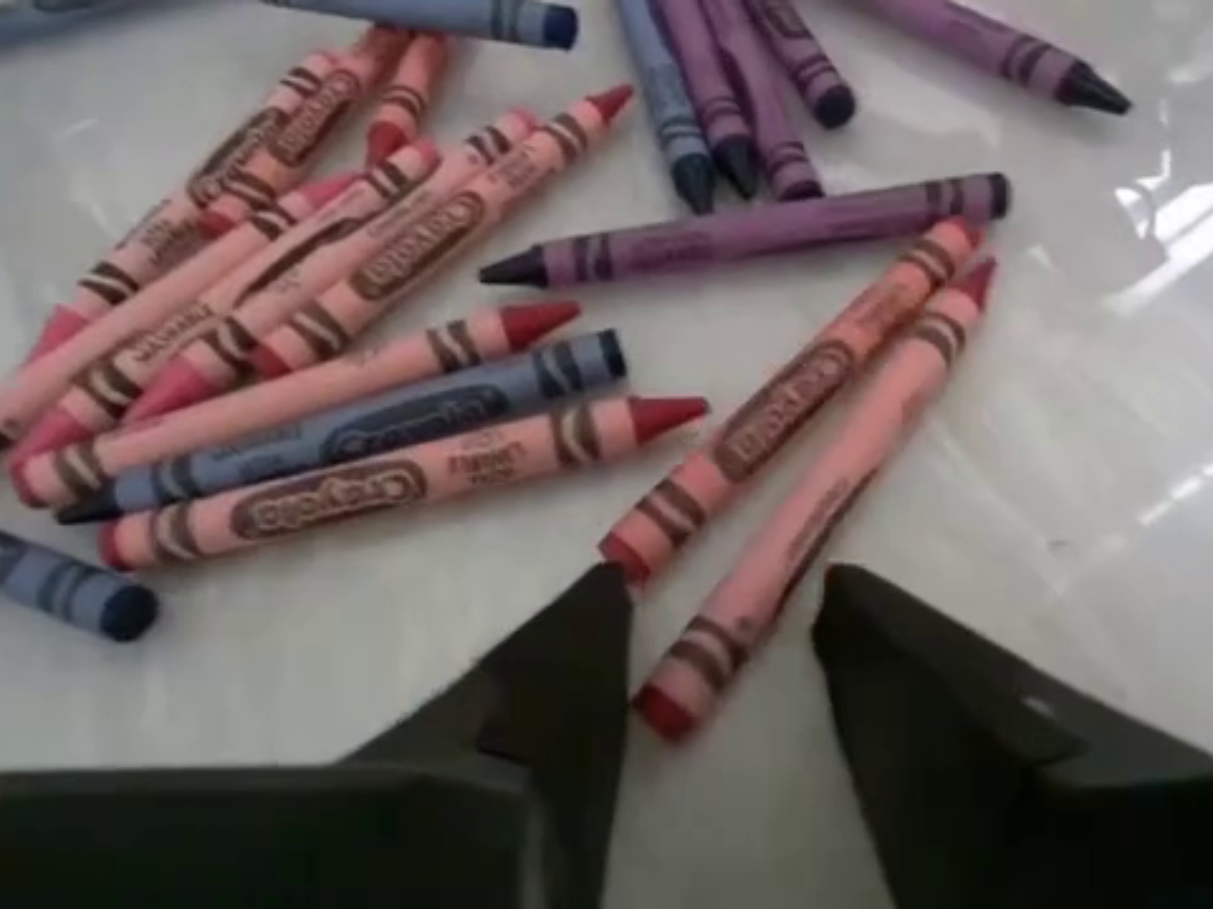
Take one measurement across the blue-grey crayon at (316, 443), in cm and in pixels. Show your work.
Actual size ≈ 8.1 cm
Edge pixels: (59, 518), (622, 356)
Size in the image = √((622 - 59)² + (518 - 356)²) = 586 px
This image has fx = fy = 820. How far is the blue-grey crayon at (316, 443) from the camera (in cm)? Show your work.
Depth = focal length × actual size / size in the image = 820 × 8.1 / 586 = 11.3 cm
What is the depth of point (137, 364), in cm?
11.9
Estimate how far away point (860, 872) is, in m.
0.089
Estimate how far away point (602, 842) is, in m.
0.084
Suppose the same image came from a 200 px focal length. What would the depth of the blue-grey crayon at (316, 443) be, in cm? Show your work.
Depth = focal length × actual size / size in the image = 200 × 8.1 / 586 = 2.8 cm
